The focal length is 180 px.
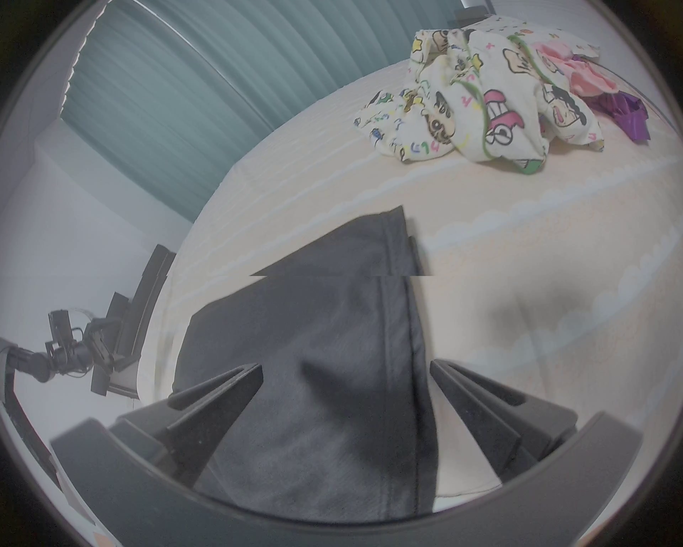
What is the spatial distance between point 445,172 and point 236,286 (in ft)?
0.879

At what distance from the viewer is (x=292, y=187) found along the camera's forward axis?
27.3 cm

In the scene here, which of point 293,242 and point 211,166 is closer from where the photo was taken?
point 293,242

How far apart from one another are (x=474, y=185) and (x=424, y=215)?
0.165ft

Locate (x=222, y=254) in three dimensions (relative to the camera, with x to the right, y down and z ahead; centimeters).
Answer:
(-22.2, -3.7, 30.8)

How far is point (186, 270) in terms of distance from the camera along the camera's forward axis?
43.1 cm

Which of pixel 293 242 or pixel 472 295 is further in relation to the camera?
pixel 293 242

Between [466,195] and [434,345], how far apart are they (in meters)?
0.110

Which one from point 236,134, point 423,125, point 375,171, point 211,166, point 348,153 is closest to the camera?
point 423,125

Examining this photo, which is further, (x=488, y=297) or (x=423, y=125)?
(x=423, y=125)

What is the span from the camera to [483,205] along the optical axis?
0.106 metres

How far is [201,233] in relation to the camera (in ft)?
1.702

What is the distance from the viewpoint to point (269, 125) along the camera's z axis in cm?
112.9

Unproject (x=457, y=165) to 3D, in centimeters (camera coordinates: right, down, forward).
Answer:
(10.3, -9.6, 13.2)

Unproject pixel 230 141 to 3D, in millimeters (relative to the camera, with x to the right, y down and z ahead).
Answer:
(-920, -1100, 1190)

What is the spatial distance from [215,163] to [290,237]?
72.99 inches

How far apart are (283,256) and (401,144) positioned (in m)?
0.171

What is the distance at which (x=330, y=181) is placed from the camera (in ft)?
0.727

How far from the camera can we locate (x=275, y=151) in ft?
1.627

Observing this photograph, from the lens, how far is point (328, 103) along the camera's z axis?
1.869 ft

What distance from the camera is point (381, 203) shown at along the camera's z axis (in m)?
0.156

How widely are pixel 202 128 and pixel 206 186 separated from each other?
24.41 inches

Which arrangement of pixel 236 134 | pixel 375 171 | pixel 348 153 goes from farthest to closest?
pixel 236 134, pixel 348 153, pixel 375 171
